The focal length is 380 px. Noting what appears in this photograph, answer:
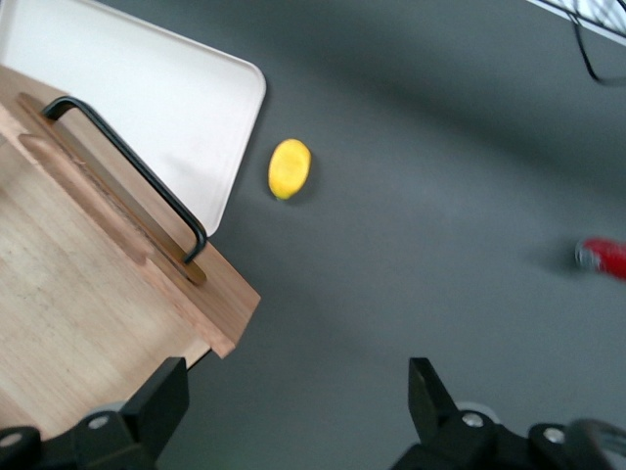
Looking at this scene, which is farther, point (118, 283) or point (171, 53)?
point (171, 53)

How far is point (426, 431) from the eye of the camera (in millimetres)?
113

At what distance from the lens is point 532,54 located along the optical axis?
54.3 centimetres

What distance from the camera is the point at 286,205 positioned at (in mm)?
573

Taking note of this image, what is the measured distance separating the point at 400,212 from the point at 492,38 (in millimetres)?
283

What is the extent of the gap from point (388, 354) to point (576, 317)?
30.8 cm

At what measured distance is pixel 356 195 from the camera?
0.57 meters

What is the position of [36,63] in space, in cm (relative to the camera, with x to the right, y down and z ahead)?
(-40.5, -24.9, 53.9)

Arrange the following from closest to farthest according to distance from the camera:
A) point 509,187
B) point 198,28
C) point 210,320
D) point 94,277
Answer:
1. point 210,320
2. point 94,277
3. point 198,28
4. point 509,187

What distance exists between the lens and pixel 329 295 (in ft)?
1.95

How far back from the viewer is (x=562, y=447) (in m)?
0.09

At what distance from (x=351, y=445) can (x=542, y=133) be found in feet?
1.91

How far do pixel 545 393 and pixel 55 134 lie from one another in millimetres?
745

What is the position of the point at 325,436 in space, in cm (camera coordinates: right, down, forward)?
(1.3, 33.7, 63.0)

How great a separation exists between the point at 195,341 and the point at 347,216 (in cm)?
30.1

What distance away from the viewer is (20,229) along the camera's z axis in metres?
0.35

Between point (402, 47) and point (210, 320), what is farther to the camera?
point (402, 47)

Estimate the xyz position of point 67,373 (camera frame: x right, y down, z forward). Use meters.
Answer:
(-0.255, 0.141, 0.380)

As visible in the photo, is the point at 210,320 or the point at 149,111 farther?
the point at 149,111

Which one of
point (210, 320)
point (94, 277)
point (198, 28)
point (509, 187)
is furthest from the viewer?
point (509, 187)

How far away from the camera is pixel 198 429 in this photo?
627 millimetres

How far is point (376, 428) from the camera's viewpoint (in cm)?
62.8

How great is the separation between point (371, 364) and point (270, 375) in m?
0.17
